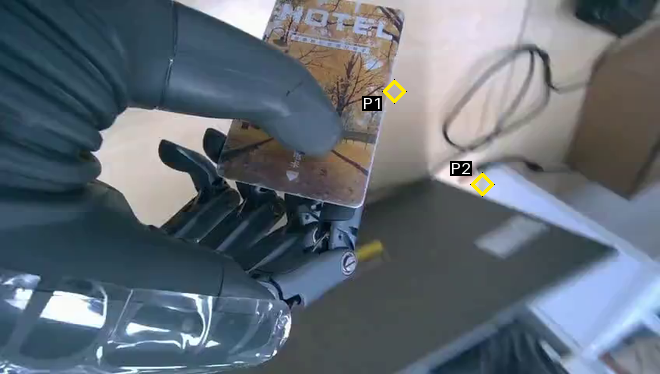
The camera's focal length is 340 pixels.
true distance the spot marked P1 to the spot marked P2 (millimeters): 280
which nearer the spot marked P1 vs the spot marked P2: spot marked P1
